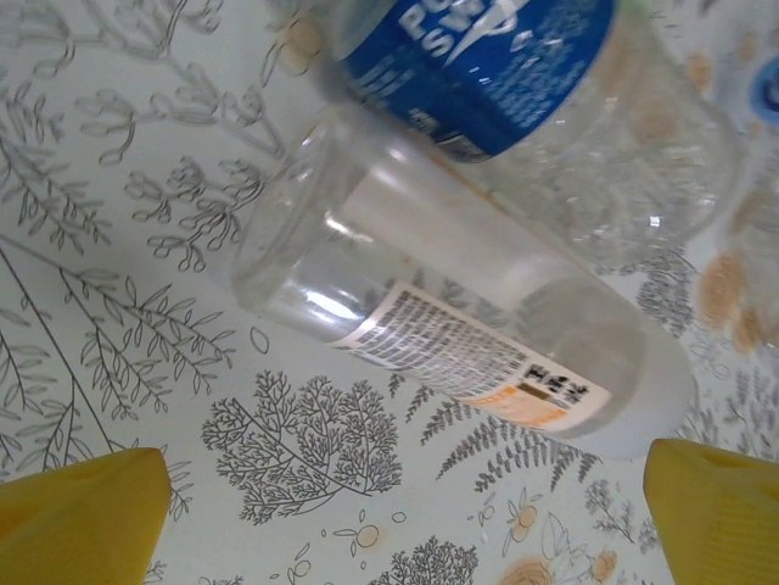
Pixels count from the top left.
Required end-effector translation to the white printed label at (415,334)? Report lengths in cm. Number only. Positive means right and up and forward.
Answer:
0.3, 1.4, 2.8
